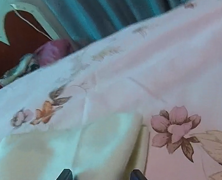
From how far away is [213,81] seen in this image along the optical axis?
0.659 feet

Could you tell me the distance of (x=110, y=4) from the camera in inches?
52.51

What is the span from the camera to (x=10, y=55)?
158.8 cm

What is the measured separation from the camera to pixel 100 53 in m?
0.359

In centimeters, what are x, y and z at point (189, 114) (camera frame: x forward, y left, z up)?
(18.9, -7.3, -2.1)

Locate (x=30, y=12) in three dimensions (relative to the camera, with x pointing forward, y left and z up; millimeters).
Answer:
(1398, 566, 582)

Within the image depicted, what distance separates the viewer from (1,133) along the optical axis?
33.6cm

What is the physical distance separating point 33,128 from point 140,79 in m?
0.171

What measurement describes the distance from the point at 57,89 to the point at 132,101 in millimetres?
149

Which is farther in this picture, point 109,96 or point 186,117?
point 109,96

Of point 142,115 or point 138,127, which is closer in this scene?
point 138,127

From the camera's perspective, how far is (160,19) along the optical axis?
346 millimetres

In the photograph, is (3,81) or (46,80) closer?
(46,80)

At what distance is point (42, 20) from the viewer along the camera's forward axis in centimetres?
143.7

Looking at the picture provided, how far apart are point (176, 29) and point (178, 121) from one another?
166mm

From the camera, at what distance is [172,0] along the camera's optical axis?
125.9 centimetres

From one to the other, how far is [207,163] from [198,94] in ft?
0.246
